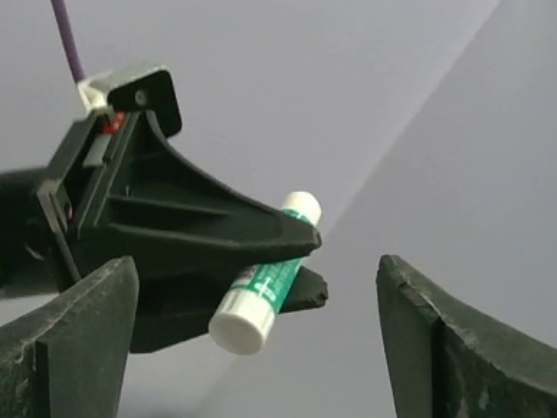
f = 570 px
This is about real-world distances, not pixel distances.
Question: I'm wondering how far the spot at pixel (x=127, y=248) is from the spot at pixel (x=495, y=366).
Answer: 14.5cm

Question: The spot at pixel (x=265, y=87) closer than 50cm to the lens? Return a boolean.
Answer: false

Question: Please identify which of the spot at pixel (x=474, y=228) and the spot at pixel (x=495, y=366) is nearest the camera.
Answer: the spot at pixel (x=495, y=366)

